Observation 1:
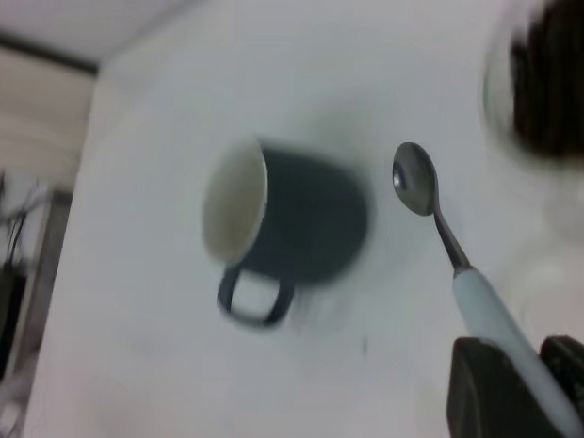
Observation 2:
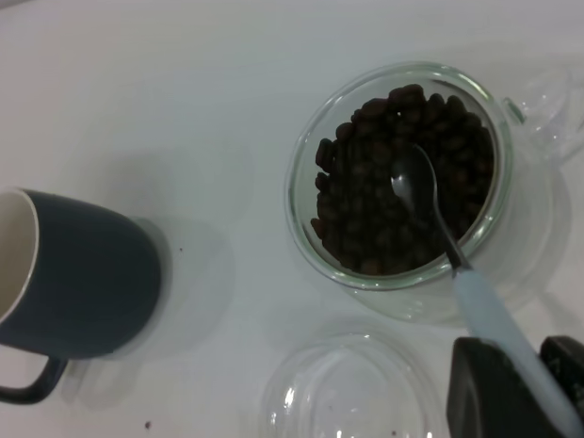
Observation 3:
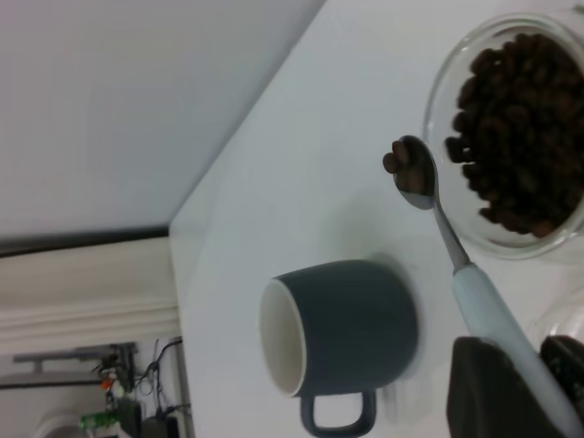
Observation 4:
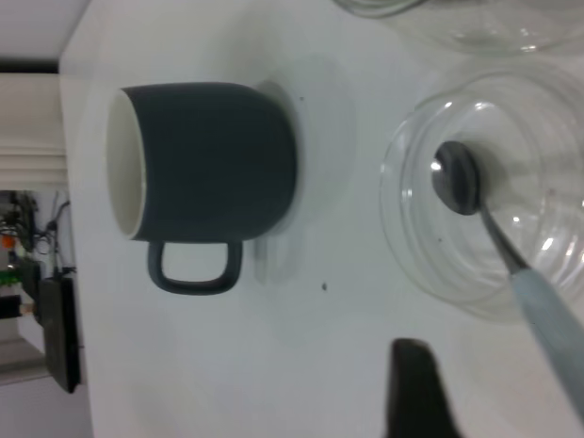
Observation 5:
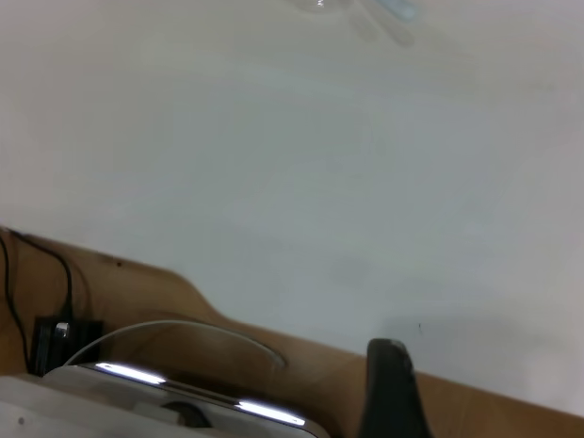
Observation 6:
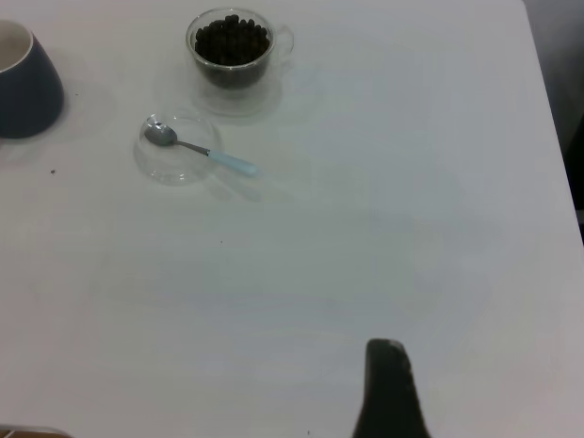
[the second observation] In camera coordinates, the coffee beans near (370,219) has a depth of 21 cm.
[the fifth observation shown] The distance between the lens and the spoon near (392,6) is 46 cm.
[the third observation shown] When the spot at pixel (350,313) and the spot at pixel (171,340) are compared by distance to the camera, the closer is the spot at pixel (350,313).
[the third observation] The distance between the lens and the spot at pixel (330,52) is 46 cm.
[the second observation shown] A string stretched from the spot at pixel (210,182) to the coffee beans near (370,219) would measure 16 cm.
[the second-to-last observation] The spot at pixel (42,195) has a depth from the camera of 47 cm.
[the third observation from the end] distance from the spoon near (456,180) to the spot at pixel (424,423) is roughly 13 cm
